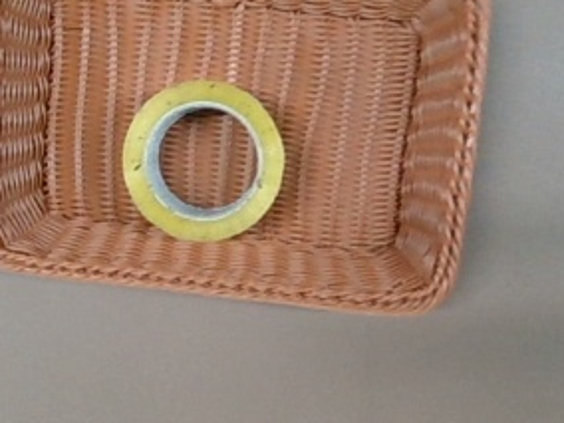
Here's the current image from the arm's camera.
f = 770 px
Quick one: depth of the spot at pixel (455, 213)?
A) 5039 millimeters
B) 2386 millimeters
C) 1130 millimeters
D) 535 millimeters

D

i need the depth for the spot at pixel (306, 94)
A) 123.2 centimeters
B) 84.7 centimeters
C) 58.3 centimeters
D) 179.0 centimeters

C

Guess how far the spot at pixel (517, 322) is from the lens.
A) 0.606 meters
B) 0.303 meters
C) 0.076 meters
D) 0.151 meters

A

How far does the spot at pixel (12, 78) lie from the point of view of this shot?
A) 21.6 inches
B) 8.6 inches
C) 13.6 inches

A

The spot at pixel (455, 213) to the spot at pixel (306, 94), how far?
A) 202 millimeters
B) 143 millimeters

B

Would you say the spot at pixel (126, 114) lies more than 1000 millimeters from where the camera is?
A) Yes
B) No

B

